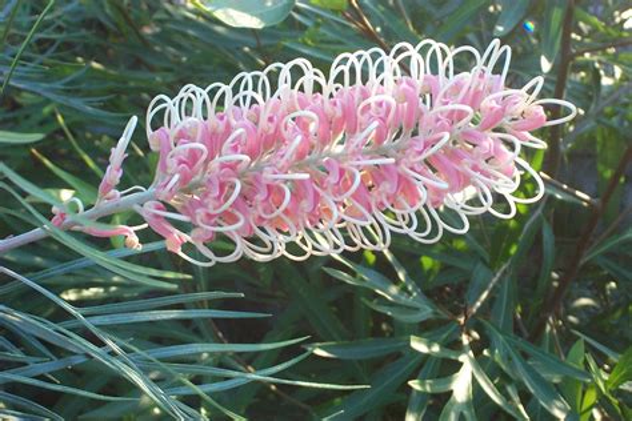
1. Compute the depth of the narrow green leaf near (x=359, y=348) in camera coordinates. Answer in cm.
58 centimeters
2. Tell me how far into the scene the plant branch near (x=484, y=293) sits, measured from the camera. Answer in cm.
60 centimeters
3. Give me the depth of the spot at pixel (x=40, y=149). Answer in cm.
69 centimeters
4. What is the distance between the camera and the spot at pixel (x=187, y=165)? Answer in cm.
42 centimeters
